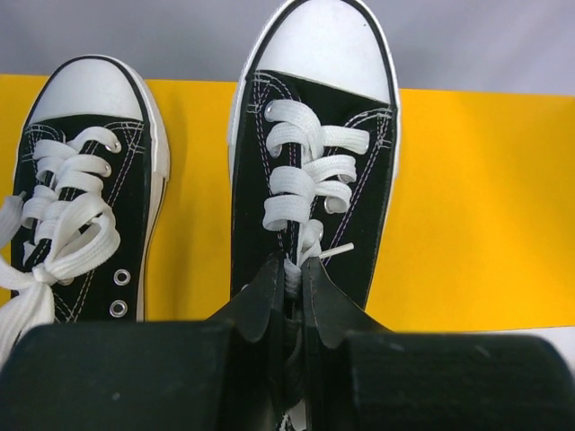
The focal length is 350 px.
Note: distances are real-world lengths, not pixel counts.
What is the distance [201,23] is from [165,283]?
0.845 feet

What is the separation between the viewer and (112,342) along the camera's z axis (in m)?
0.033

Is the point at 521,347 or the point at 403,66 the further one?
the point at 403,66

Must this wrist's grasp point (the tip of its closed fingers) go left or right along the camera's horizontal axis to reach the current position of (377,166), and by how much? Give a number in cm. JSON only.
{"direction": "right", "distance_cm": 3.7}

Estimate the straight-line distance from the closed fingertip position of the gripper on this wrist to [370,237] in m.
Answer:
0.037

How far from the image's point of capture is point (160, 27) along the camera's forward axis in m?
0.339

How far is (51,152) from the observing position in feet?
0.583

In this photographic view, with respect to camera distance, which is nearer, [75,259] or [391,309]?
[75,259]

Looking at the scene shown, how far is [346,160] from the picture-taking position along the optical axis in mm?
148

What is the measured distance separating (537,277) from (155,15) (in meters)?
0.394

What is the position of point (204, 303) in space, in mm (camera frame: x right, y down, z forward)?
(-56, 55, 222)

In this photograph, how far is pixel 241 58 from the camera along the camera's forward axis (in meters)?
0.385

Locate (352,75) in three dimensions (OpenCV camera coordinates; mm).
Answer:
(27, -62, 155)

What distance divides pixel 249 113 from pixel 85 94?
4.70 inches

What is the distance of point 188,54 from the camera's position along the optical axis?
374mm

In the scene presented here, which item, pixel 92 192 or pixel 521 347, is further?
pixel 92 192

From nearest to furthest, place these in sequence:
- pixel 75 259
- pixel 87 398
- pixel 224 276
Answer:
pixel 87 398 < pixel 75 259 < pixel 224 276

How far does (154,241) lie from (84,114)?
0.086 m

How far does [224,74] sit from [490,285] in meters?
0.345

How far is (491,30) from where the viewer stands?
373 millimetres

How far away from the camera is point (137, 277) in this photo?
19.3 centimetres

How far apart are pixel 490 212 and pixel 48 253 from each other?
0.283 m

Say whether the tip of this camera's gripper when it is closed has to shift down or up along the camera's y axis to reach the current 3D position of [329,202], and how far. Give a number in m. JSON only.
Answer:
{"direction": "up", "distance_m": 0.025}

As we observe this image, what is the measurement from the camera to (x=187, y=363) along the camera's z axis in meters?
0.032

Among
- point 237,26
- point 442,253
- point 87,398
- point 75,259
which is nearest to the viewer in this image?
point 87,398

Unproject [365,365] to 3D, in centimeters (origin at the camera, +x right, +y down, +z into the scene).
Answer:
(0.7, 1.3, 3.1)

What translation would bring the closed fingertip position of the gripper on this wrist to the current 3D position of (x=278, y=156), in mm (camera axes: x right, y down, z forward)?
(-7, -43, -9)
